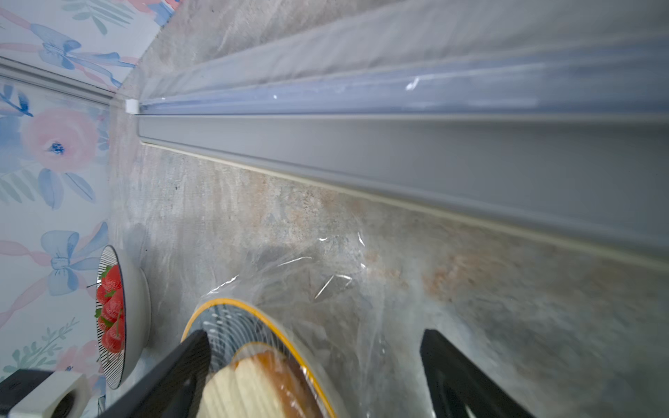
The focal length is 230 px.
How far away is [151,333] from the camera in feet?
1.17

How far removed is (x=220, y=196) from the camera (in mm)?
241

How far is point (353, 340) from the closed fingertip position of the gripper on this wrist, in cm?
5.5

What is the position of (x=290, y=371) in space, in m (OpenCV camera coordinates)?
(-0.017, 0.085, 0.131)

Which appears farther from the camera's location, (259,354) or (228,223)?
(228,223)

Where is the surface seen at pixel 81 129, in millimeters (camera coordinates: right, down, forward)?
(-597, -186, 585)

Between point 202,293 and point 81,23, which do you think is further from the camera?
point 81,23

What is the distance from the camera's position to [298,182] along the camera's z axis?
17.2 centimetres

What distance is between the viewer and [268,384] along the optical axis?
0.13 m

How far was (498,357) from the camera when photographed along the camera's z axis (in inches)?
3.83

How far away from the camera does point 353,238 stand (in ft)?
0.47

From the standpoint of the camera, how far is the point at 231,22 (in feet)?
0.78

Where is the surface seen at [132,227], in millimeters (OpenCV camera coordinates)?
(-345, 33, 431)

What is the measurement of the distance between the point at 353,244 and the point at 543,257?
0.277ft

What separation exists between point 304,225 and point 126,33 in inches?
19.67

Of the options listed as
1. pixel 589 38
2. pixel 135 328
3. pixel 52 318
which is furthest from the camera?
pixel 52 318

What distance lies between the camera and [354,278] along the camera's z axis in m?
0.14

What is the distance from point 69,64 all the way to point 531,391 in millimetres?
803

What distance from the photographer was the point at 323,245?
0.514 ft

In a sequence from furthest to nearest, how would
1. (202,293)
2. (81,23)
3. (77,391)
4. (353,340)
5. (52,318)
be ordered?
(52,318) > (81,23) > (202,293) > (77,391) > (353,340)

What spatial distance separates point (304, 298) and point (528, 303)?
4.81 inches

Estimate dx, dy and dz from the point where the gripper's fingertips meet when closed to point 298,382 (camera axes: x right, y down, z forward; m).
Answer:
(-0.013, 0.037, 0.032)

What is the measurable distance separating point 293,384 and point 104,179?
748 millimetres

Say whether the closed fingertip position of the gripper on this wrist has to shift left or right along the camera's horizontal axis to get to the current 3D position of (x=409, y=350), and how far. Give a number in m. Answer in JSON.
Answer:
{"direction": "right", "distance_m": 0.045}

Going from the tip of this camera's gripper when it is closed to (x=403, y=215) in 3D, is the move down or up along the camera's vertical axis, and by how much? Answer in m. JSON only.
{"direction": "up", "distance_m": 0.047}

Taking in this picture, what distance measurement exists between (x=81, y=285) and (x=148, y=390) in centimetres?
75.4

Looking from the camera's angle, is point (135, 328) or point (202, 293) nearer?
point (202, 293)
